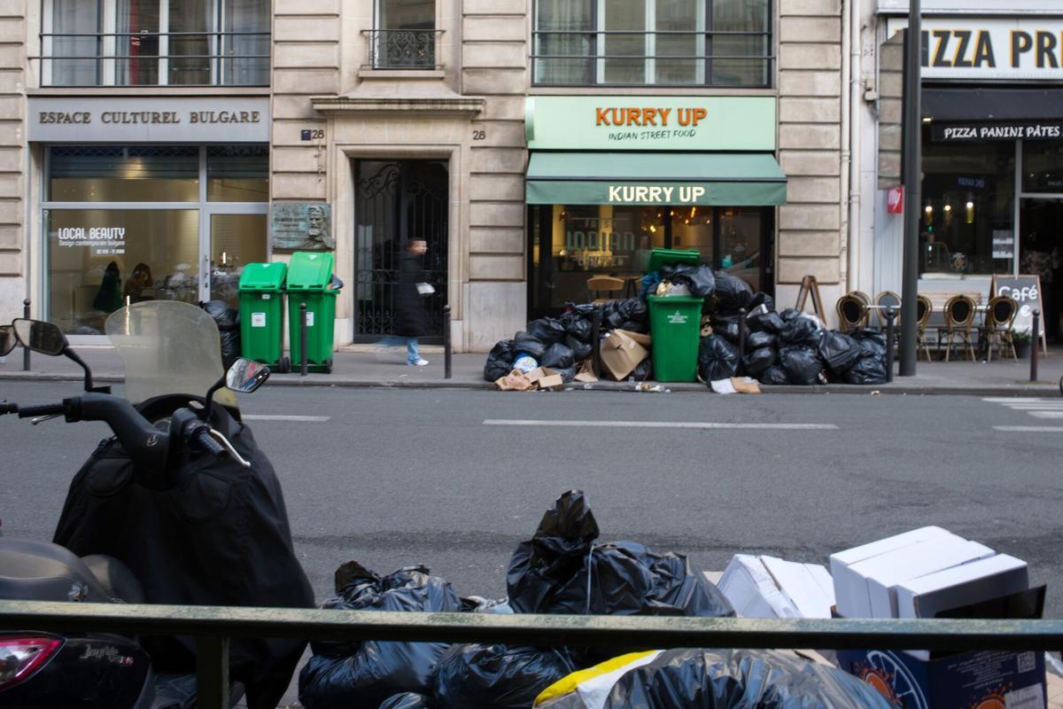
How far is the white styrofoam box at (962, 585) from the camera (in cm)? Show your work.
Opposite edges: (897, 604), (1027, 567)
Actual size ≈ 37.3 cm
Apparent size = √((1027 − 897)² + (604 − 567)²) = 135 px
Focal length ≈ 1100 px
Depth = focal length × actual size / apparent size = 1100 × 37.3 / 135 = 303.9 cm
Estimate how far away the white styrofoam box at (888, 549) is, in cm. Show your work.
Opposite edges: (832, 581), (964, 540)
Actual size ≈ 42.5 cm
Apparent size = √((964 − 832)² + (581 − 540)²) = 138 px
Depth = focal length × actual size / apparent size = 1100 × 42.5 / 138 = 338.8 cm
